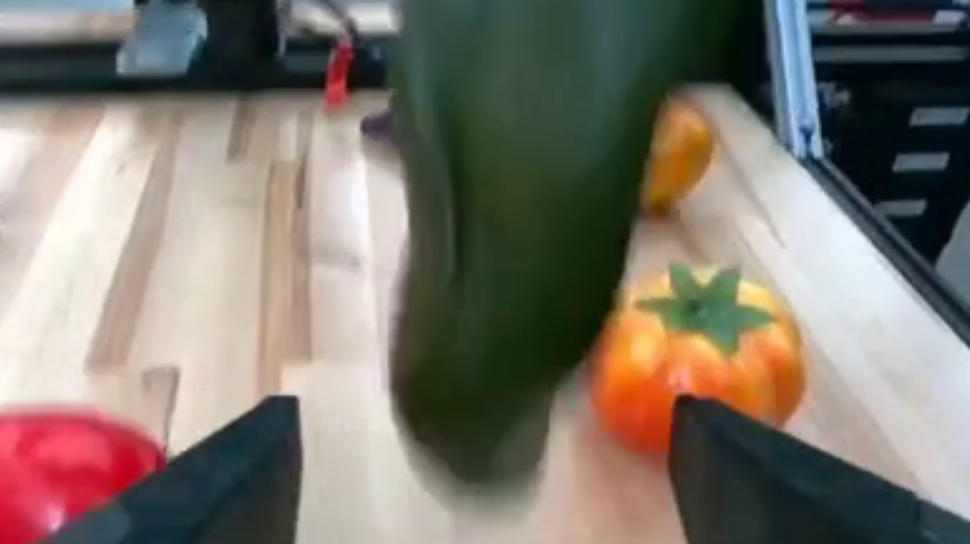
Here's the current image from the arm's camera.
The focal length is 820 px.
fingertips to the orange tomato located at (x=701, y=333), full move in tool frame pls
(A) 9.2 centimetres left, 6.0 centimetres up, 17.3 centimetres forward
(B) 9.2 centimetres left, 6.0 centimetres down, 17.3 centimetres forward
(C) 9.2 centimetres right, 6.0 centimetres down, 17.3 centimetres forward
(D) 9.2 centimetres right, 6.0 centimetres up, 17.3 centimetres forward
C
